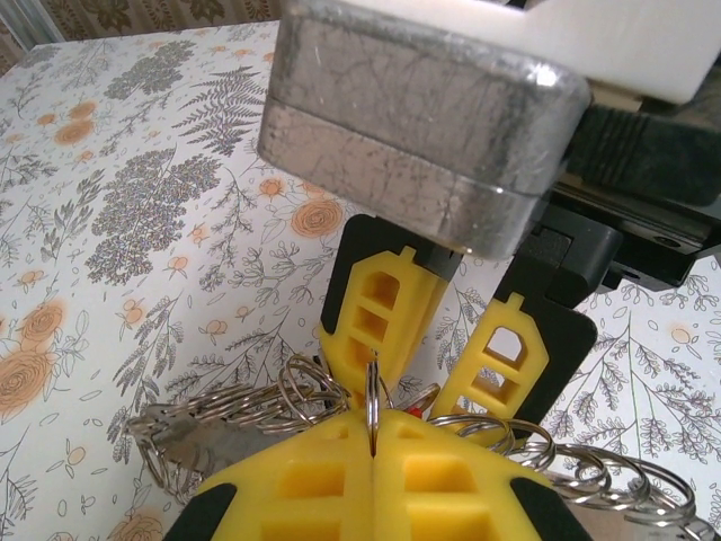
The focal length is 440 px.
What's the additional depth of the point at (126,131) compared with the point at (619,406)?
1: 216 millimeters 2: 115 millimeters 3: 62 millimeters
1
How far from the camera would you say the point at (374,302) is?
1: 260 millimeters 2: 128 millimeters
2
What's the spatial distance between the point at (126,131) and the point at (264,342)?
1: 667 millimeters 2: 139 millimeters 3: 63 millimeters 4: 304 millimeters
4
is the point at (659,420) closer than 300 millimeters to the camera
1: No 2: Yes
2
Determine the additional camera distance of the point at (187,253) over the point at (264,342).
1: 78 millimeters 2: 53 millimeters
2
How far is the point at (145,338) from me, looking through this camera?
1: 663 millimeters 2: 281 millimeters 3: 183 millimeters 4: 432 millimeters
2
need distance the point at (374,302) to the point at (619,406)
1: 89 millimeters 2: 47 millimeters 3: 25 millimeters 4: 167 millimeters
4
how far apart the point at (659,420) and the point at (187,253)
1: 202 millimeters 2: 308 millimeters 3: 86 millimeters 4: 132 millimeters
2
